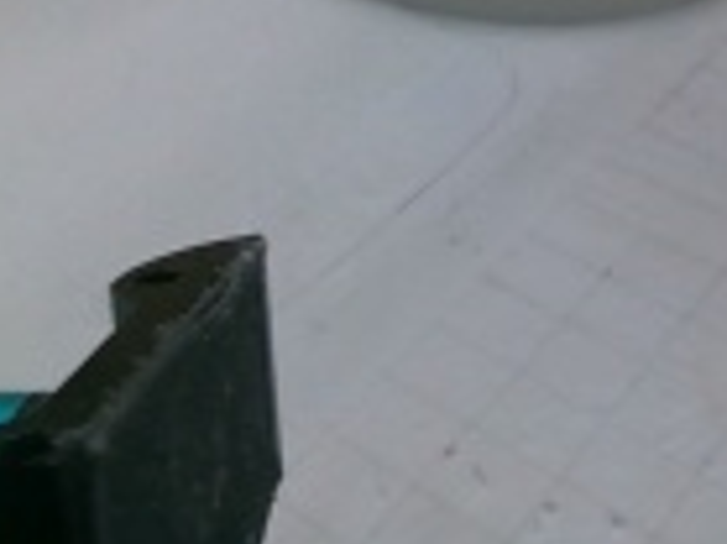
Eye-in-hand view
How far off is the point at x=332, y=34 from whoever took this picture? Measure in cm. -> It's about 35.7 cm away.
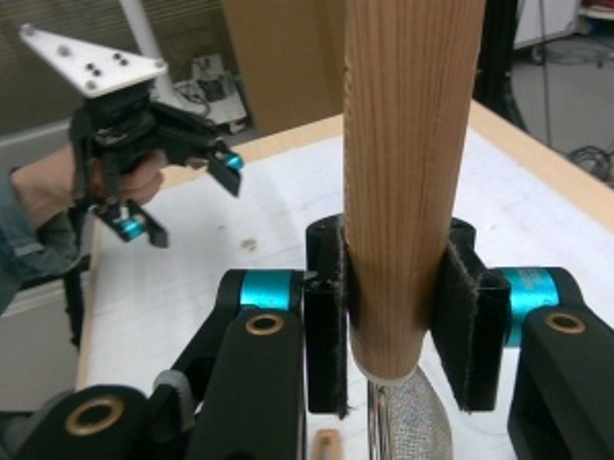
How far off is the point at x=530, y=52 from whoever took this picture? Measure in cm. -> It's about 227.6 cm away.
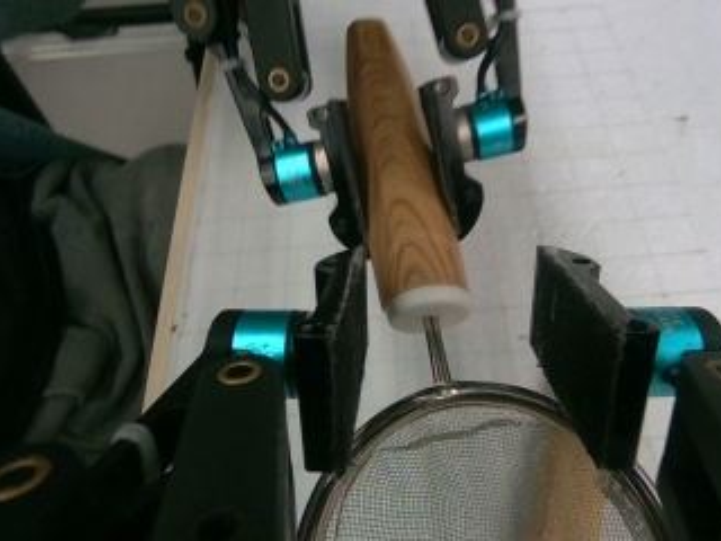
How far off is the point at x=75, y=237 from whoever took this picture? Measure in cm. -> It's about 34.1 cm away.
